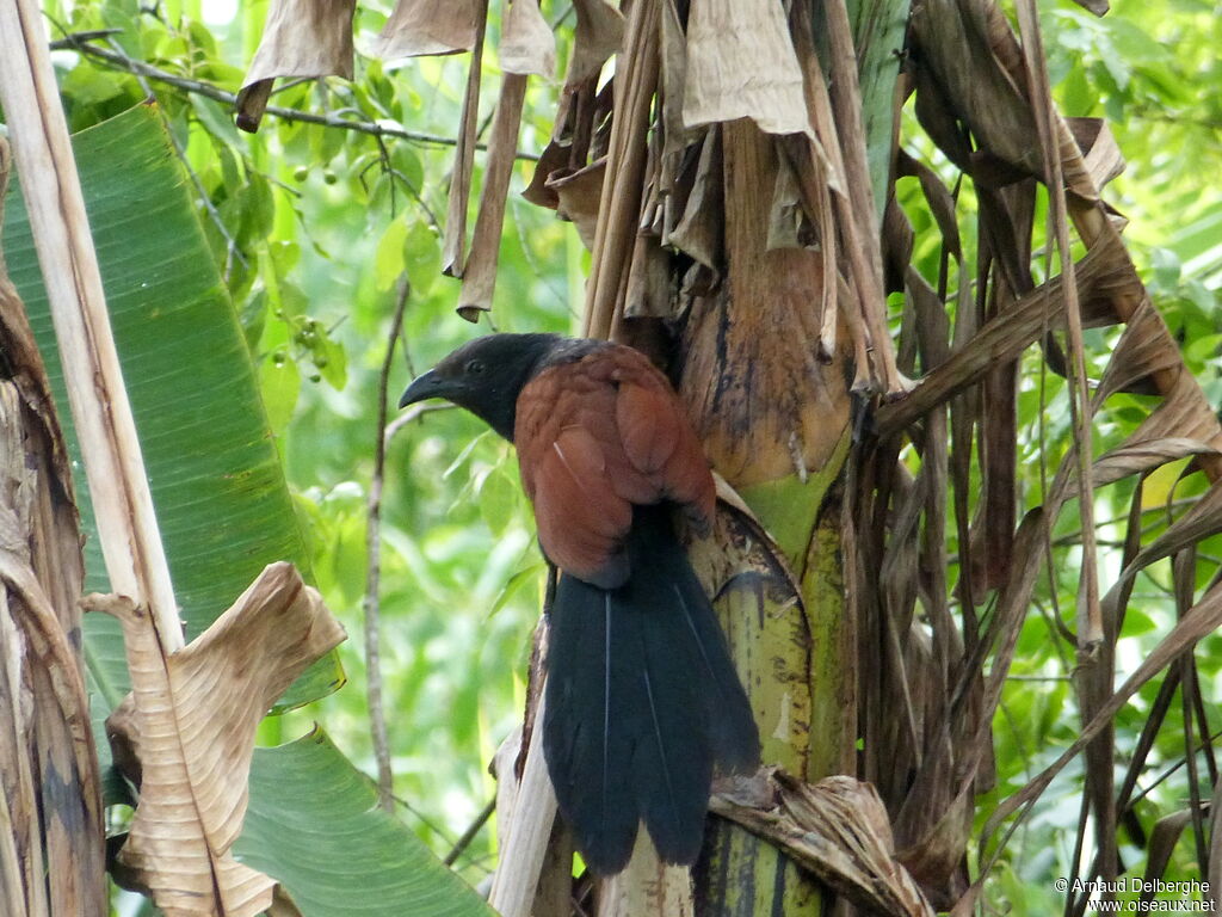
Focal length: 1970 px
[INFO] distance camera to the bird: 1.26 m
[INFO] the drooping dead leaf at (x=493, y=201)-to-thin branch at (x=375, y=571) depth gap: 0.62 m
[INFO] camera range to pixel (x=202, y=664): 0.97 m
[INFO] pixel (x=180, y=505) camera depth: 1.29 m
